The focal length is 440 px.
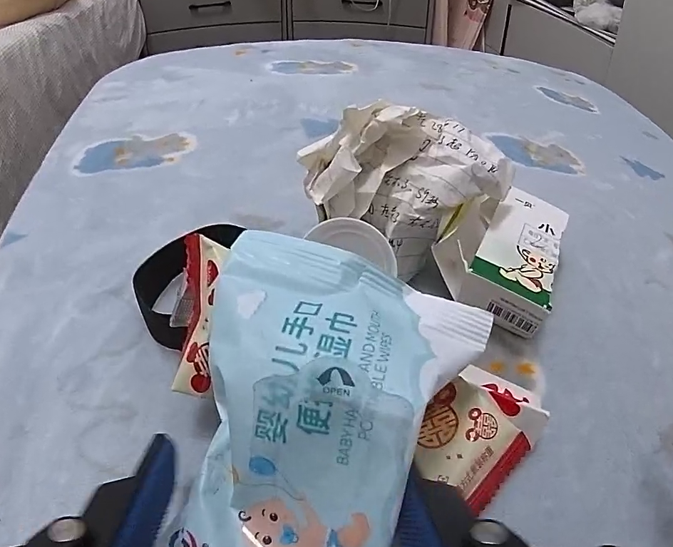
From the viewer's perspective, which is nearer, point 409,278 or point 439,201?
point 439,201

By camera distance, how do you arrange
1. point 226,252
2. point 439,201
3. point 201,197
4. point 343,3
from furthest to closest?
point 343,3 → point 201,197 → point 439,201 → point 226,252

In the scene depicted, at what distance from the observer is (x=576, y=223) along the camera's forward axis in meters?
0.246

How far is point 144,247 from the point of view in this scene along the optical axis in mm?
198

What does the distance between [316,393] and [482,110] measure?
0.347 metres

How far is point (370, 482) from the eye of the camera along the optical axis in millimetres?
87

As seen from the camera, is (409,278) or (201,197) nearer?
(409,278)

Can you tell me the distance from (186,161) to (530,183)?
223 mm

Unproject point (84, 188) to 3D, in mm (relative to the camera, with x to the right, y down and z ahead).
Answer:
(-151, -58, 235)

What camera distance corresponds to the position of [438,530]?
7.5 centimetres

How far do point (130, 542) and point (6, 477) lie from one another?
0.088 metres

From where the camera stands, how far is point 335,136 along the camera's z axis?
0.163 meters

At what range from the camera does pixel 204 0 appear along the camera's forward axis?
3.746ft

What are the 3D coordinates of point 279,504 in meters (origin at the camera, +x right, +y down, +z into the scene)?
(-0.013, 0.055, 0.094)

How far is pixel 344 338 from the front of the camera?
99 millimetres

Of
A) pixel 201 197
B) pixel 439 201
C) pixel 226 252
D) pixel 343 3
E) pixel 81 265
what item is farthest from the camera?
pixel 343 3

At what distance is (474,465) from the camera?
0.122 m

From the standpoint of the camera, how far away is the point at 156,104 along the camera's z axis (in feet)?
1.083

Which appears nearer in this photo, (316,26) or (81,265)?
(81,265)

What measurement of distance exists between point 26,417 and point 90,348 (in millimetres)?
39

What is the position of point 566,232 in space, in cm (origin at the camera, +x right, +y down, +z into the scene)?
(13.7, -2.9, 23.7)

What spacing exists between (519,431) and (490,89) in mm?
382

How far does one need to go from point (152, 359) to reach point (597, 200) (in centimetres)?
29.8
